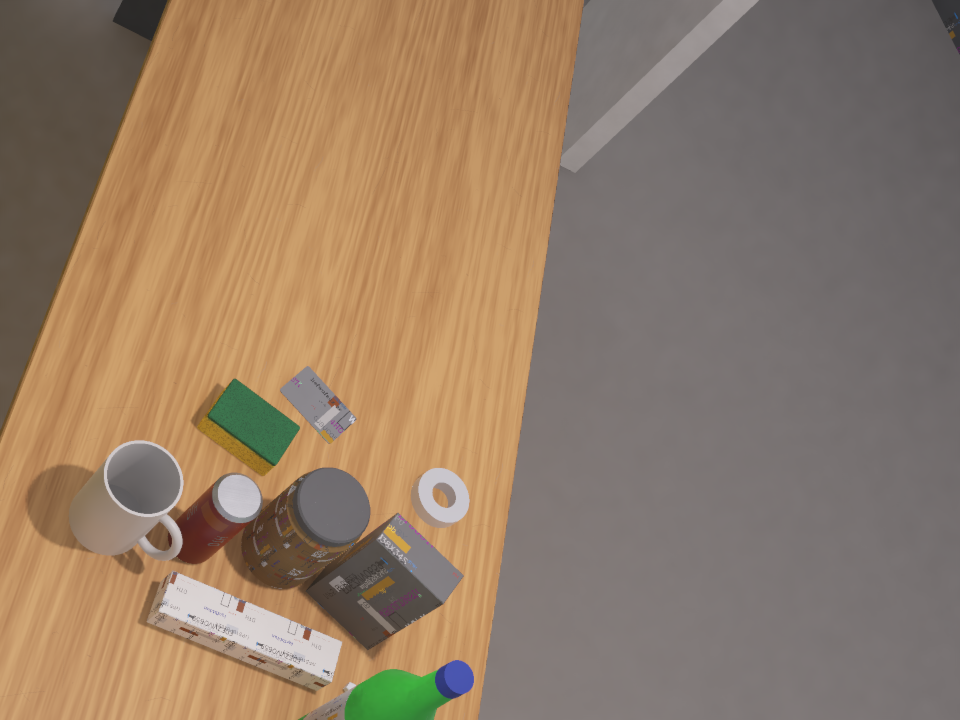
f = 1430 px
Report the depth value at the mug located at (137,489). 1.48m
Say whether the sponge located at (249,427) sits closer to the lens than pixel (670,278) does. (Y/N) Y
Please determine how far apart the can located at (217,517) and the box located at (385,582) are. 0.19m
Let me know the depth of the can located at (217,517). 1.40m
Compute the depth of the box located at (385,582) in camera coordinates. 1.46m
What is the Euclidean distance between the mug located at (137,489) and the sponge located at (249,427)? 0.14m
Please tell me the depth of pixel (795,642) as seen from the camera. 2.96m
